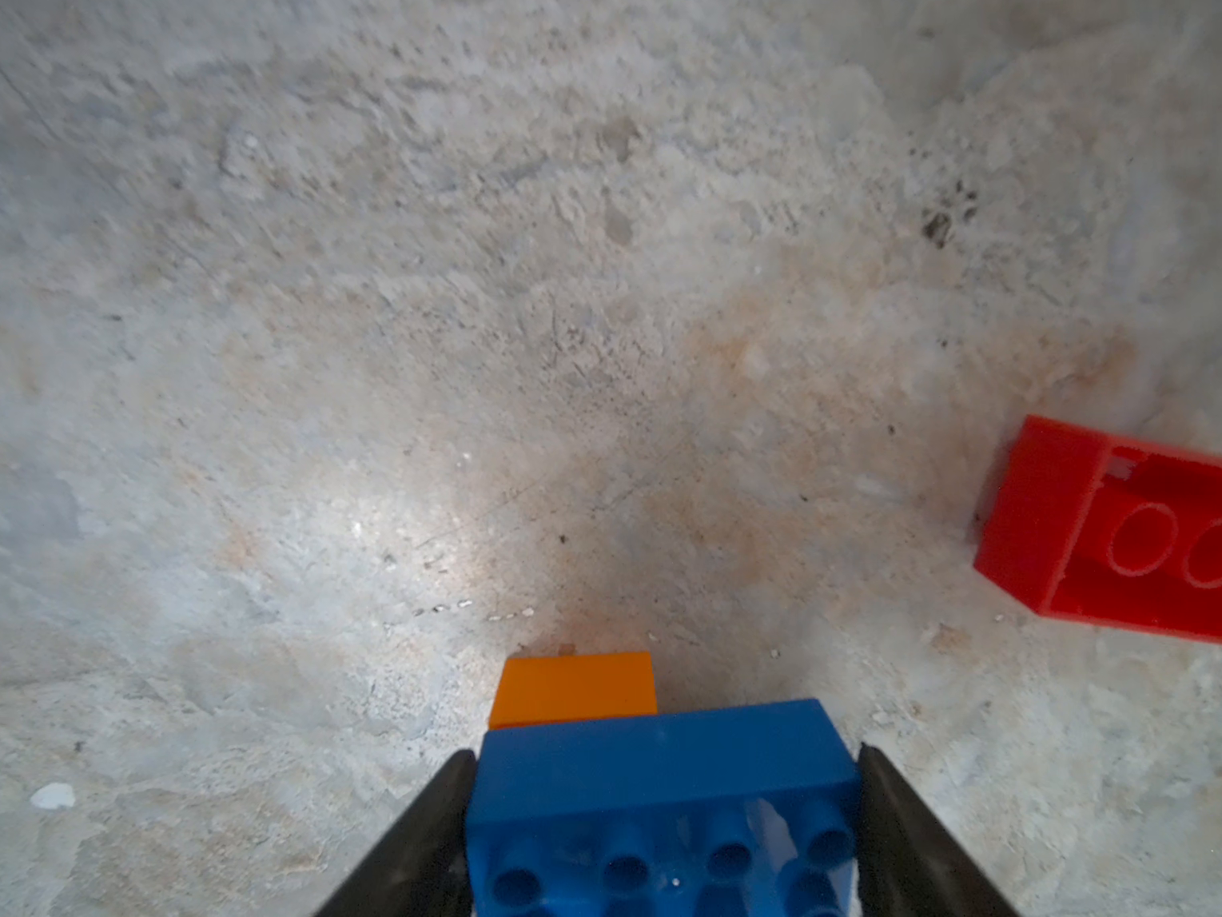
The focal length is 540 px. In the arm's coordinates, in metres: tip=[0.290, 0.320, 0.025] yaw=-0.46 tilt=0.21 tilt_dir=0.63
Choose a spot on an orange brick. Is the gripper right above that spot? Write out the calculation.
Orange brick: pixel (572, 690)
Spot straight below the gripper: (660, 772)
Error right in the picture: about -0.016 m
Error up in the picture: about 0.010 m
Picture right, in the arm's axes = (cos(yaw), sin(yaw)) = (cos(-0.46), sin(-0.46)) = (0.896, -0.444)
Picture up, in the arm's axes = (-sin(yaw), cos(yaw)) = (0.444, 0.896)
Move = error right * picture right + error up * picture up = -0.016 * (0.896, -0.444) + 0.010 * (0.444, 0.896) = (-0.010, 0.016) m
New position = tip + move = (0.290, 0.320) + (-0.010, 0.016) = (0.280, 0.336) m
Length of the move = sqrt((-0.010)^2 + 0.016^2) = 0.019 m
Lined up (within 0.02 m)? 0.019 < 0.02, so yes
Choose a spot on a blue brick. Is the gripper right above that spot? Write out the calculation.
Blue brick: pixel (659, 813)
Spot straight below the gripper: (660, 772)
Error right in the picture: about -0.002 m
Error up in the picture: about 0.007 m (measured in the arm's xy plane; from this camera angle, the point appears below the landing spot)
Picture right, in the arm's axes = (cos(yaw), sin(yaw)) = (cos(-0.46), sin(-0.46)) = (0.896, -0.444)
Picture up, in the arm's axes = (-sin(yaw), cos(yaw)) = (0.444, 0.896)
Move = error right * picture right + error up * picture up = -0.002 * (0.896, -0.444) + 0.007 * (0.444, 0.896) = (0.001, 0.007) m
New position = tip + move = (0.290, 0.320) + (0.001, 0.007) = (0.291, 0.327) m
Length of the move = sqrt(0.001^2 + 0.007^2) = 0.007 m
Lined up (within 0.02 m)? 0.007 < 0.02, so yes
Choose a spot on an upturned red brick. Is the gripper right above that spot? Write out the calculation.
Upturned red brick: pixel (1150, 531)
Spot straight below the gripper: (660, 772)
Error right in the picture: about 0.077 m
Error up in the picture: about 0.044 m
Picture right, in the arm's axes = (cos(yaw), sin(yaw)) = (cos(-0.46), sin(-0.46)) = (0.896, -0.444)
Picture up, in the arm's axes = (-sin(yaw), cos(yaw)) = (0.444, 0.896)
Move = error right * picture right + error up * picture up = 0.077 * (0.896, -0.444) + 0.044 * (0.444, 0.896) = (0.089, 0.005) m
New position = tip + move = (0.290, 0.320) + (0.089, 0.005) = (0.379, 0.325) m
Length of the move = sqrt(0.089^2 + 0.005^2) = 0.089 m
Lined up (within 0.02 m)? 0.089 >= 0.02, so no
